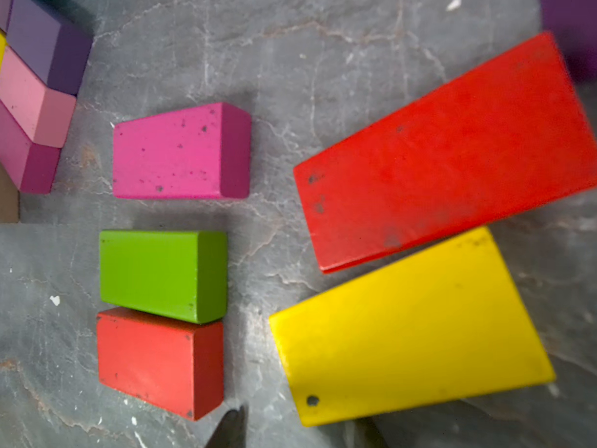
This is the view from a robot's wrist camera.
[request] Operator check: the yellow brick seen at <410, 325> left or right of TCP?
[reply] right
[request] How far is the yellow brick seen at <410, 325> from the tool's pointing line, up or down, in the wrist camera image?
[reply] 38 mm up
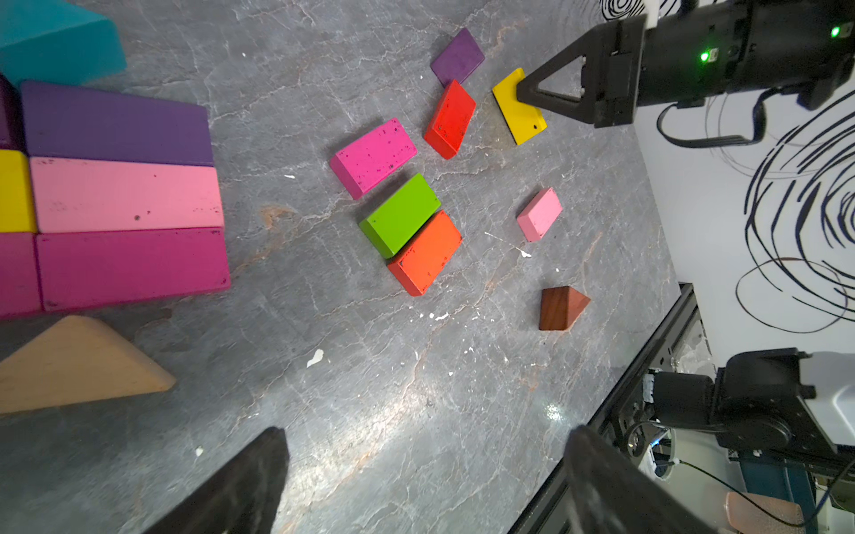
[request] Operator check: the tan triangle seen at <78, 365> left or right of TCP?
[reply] left
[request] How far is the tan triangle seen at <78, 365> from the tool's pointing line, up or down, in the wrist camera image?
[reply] 13 mm up
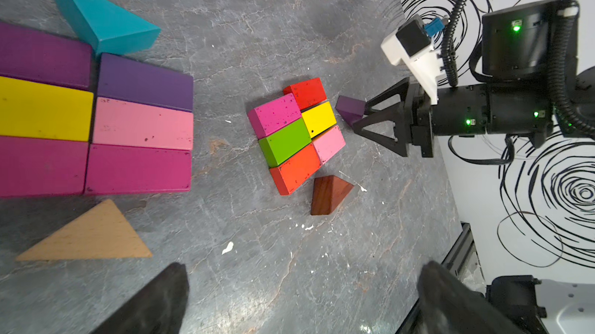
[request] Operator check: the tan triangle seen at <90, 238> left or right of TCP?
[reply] left
